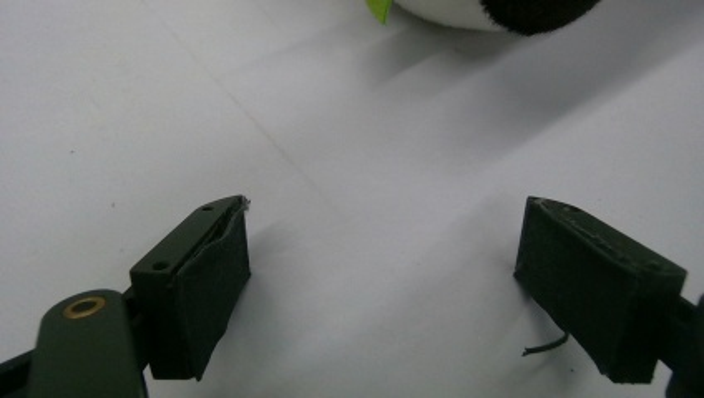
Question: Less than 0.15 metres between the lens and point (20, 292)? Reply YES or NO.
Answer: YES.

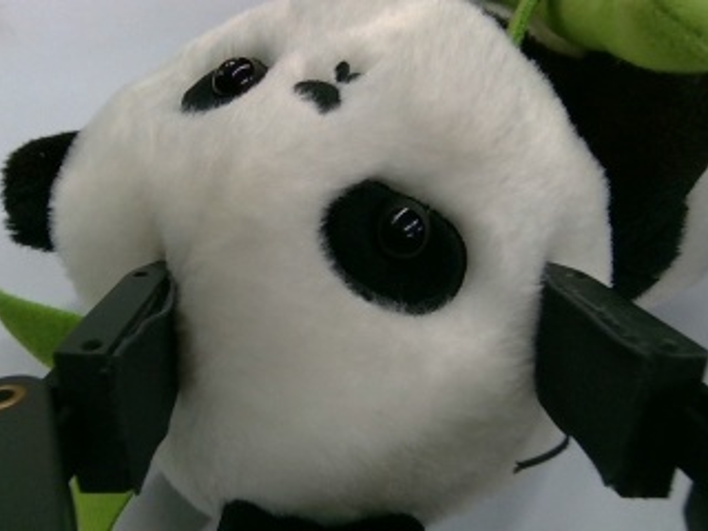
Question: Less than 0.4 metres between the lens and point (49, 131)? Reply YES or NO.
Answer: YES.

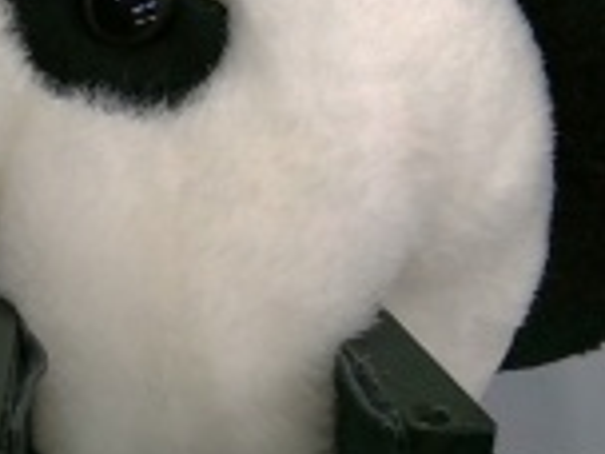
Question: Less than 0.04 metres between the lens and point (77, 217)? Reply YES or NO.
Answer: NO.

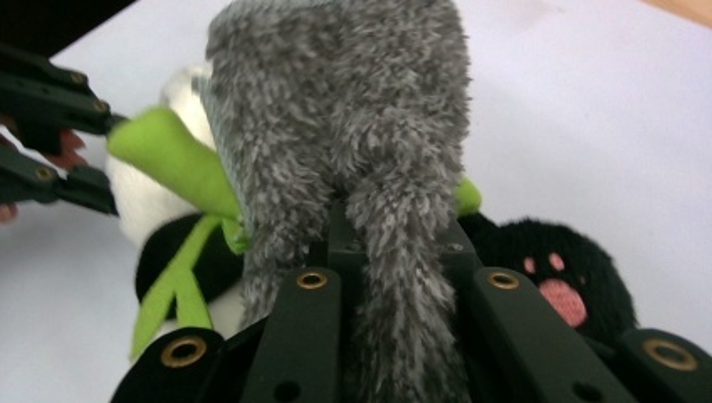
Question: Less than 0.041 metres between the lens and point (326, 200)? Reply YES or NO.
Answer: NO.

